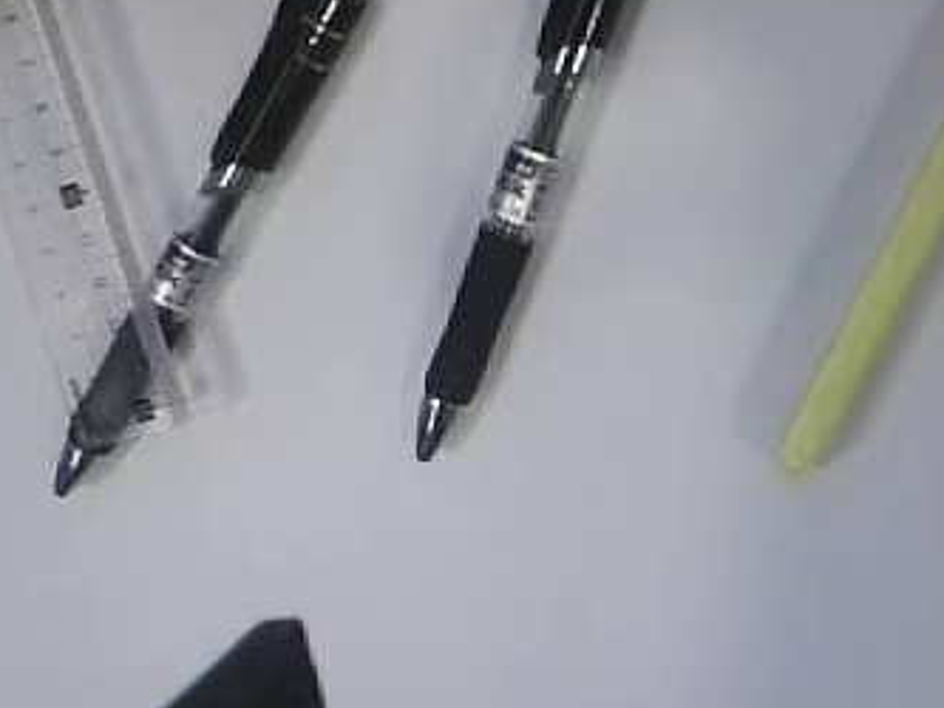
If we only count the gripper's forward direction, how far is the ruler from the fingertips? (in millimeters) Leave out the unit.
Answer: 225
left or right of the jaws: the ruler
Answer: left
